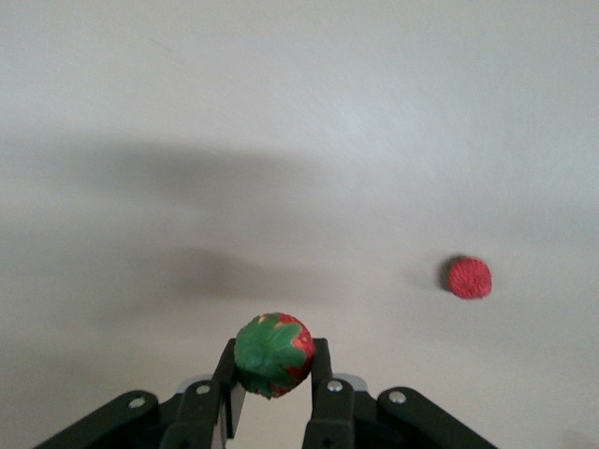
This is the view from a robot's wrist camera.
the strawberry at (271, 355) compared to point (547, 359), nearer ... the strawberry at (271, 355)
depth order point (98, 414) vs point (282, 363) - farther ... point (282, 363)
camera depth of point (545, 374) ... 30.1 centimeters
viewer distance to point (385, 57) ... 24.3 centimeters
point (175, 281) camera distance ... 27.4 centimeters
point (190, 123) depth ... 24.9 centimeters
